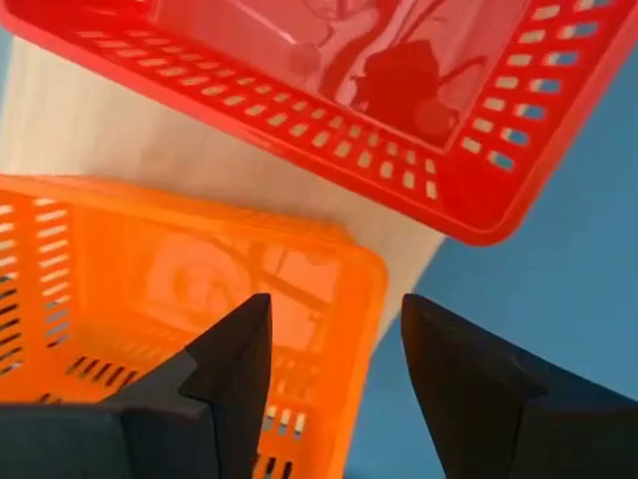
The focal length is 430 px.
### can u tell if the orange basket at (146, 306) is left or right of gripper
left

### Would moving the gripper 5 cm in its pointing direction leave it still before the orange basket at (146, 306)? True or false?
true

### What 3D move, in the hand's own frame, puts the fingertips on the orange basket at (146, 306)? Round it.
left: 0.08 m / down: 0.04 m / forward: 0.09 m

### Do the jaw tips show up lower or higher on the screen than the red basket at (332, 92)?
lower

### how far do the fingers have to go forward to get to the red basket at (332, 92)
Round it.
0.08 m

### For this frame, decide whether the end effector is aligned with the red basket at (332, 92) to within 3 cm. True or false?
false

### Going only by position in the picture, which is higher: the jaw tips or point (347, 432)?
the jaw tips

